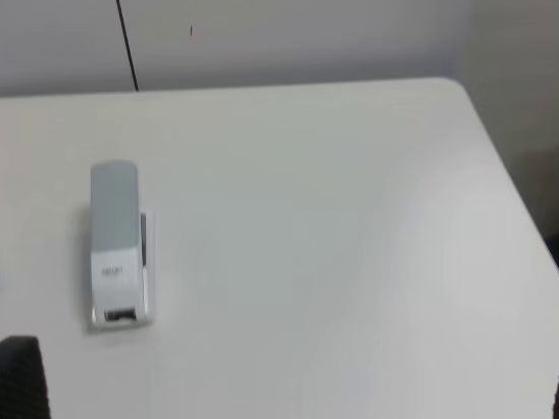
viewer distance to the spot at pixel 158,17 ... 679 mm
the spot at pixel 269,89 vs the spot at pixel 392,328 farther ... the spot at pixel 269,89
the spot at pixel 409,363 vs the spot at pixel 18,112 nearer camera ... the spot at pixel 409,363
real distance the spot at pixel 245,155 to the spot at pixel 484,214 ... 247 mm
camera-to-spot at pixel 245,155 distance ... 648 mm
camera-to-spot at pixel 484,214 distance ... 584 mm
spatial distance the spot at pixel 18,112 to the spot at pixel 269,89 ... 282 mm
